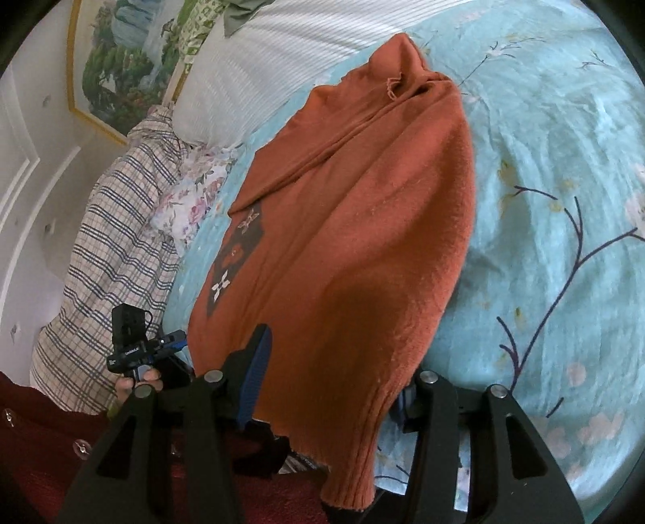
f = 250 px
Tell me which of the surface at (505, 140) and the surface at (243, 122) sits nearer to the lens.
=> surface at (505, 140)
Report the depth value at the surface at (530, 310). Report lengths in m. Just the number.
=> 0.068
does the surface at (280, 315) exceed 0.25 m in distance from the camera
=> nope
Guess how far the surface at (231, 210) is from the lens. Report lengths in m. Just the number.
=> 0.492
